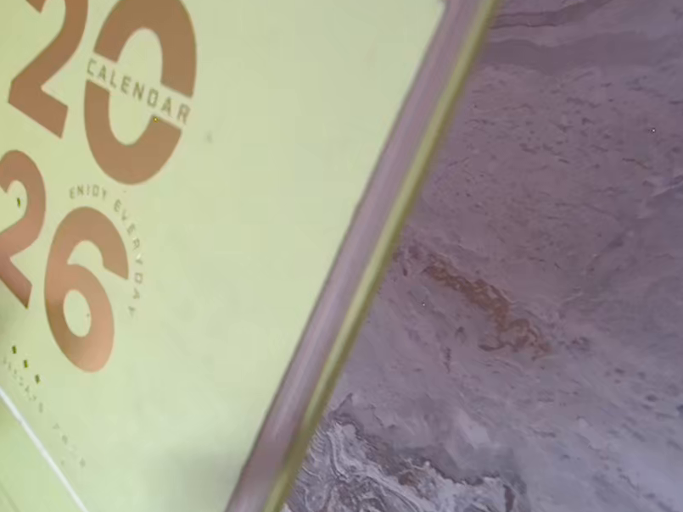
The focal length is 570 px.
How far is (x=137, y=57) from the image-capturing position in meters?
0.11

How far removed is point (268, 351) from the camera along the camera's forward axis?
0.320ft

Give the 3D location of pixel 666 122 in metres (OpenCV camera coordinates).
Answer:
(0.105, -0.041, 0.250)

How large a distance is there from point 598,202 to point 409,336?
8.8cm

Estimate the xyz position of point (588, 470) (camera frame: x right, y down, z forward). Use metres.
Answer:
(0.077, 0.068, 0.220)

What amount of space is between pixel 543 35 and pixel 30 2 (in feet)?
0.77

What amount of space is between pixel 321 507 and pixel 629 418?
137mm

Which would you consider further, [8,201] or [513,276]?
[513,276]

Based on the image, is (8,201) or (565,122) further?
(565,122)

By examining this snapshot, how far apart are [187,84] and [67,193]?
0.140ft

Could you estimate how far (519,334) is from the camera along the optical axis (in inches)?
10.02

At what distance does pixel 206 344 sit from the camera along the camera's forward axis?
104 mm

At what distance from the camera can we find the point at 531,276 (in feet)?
0.86

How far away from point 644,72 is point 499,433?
0.444ft

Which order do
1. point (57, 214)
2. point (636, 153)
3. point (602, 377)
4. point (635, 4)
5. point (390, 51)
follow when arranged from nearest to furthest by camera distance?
1. point (390, 51)
2. point (57, 214)
3. point (602, 377)
4. point (636, 153)
5. point (635, 4)

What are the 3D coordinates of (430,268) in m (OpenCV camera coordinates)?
(0.037, 0.007, 0.297)

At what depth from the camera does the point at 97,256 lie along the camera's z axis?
11.9 centimetres

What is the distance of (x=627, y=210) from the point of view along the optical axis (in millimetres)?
247

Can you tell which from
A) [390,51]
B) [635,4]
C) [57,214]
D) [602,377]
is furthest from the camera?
[635,4]

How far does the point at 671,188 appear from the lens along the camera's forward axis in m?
0.24

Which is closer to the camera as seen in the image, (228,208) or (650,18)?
(228,208)

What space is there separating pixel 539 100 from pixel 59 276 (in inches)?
8.94

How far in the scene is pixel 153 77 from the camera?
4.31 inches
